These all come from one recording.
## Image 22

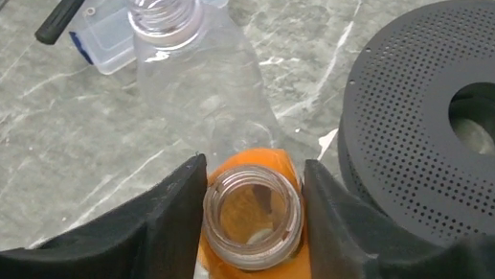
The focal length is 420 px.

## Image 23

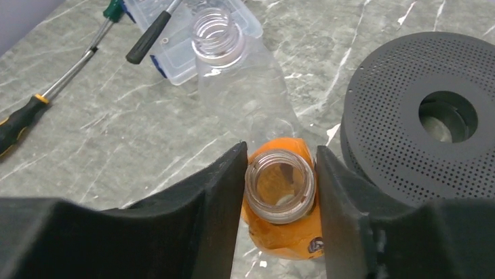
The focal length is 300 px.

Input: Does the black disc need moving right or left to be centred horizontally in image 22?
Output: Left.
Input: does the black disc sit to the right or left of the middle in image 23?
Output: Right.
